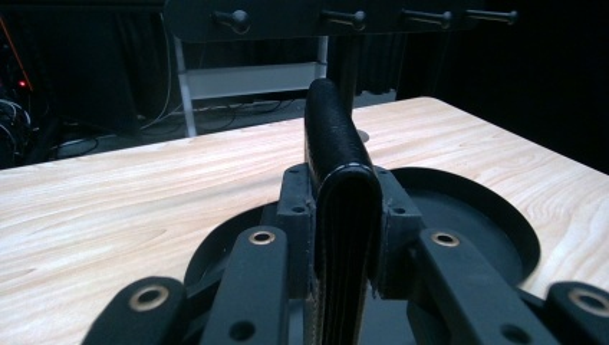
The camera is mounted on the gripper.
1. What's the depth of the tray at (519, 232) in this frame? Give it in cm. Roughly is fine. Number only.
28
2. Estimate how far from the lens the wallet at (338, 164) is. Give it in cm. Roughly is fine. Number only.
8
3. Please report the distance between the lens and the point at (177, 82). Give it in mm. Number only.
1783
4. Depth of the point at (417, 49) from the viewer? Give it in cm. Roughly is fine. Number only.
142
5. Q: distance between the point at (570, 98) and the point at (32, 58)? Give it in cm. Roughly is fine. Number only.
219
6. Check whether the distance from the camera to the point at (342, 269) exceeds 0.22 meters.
No
